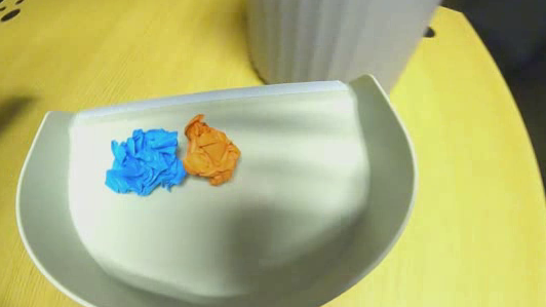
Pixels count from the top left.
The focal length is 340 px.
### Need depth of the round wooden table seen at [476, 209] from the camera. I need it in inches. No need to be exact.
about 9 in

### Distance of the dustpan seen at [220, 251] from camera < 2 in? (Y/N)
N

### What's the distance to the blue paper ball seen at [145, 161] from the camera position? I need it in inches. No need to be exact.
about 7 in

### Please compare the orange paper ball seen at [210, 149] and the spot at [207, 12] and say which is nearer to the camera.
the orange paper ball seen at [210, 149]

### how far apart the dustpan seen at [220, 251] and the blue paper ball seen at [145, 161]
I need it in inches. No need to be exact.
about 3 in

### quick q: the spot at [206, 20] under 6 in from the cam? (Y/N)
N

